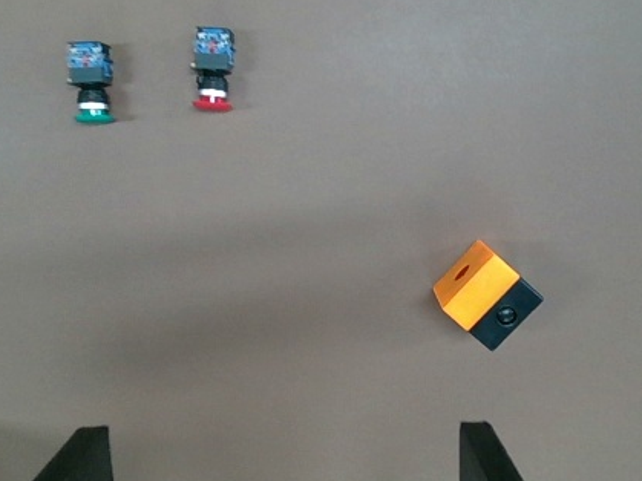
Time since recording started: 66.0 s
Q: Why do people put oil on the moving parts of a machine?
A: Oil reduces friction and wear so the parts move smoothly.
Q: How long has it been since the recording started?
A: It has been 66.0 seconds since the recording started.
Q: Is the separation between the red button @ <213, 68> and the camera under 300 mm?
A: no
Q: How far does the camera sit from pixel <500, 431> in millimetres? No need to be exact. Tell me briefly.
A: Roughly 662 mm.
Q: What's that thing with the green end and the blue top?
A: It looks like a push-button switch with a green cap.
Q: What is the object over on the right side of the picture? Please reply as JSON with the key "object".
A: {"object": "orange and black block"}
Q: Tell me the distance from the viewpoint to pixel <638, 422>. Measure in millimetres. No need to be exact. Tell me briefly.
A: Estimated at 650 mm.
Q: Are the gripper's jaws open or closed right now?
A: Open, spread wide apart
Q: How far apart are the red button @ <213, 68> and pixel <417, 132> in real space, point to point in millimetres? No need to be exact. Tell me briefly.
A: approx 213 mm
